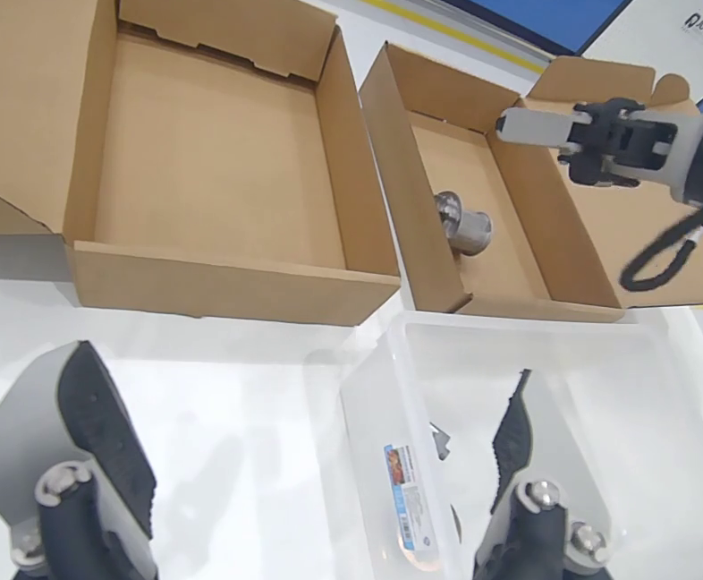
Pixel [416, 196] or pixel [122, 343]: which one is farther away from the camera?
pixel [416, 196]
Compare the depth of pixel [257, 213] and pixel [171, 472]. Which is farther?
pixel [257, 213]
Which is the closer of the two, pixel [254, 58] or pixel [74, 470]?
pixel [74, 470]
